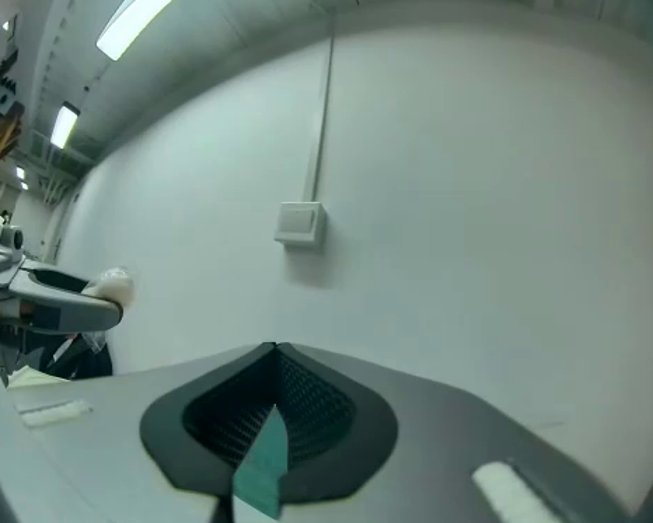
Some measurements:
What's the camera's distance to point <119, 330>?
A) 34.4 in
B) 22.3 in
B
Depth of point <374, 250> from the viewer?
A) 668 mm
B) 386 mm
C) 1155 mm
B
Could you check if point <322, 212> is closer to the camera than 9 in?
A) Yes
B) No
B
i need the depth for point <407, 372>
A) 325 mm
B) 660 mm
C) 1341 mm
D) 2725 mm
A
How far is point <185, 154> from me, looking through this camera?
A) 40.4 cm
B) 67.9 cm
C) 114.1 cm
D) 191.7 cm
B
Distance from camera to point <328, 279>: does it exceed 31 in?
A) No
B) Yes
A
